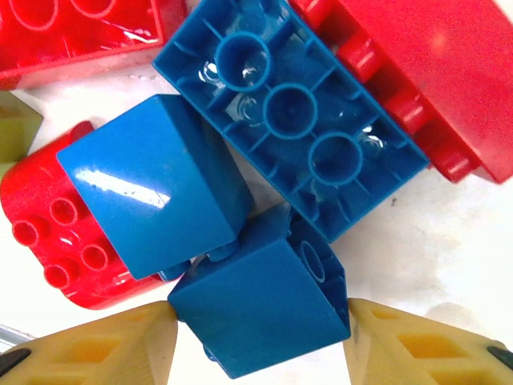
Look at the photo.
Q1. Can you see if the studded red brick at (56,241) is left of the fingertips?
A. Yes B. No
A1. A. Yes

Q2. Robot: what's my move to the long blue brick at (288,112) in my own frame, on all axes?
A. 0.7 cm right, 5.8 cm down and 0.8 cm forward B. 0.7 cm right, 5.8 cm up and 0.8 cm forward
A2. B. 0.7 cm right, 5.8 cm up and 0.8 cm forward

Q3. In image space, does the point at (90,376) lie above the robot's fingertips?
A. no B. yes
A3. A. no

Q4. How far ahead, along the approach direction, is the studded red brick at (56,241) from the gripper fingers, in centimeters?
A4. 1.7 cm

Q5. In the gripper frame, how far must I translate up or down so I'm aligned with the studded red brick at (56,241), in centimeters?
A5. 1.5 cm up

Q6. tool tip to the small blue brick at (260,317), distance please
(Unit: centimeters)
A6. 1.0 cm

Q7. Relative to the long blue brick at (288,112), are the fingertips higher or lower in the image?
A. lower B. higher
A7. A. lower

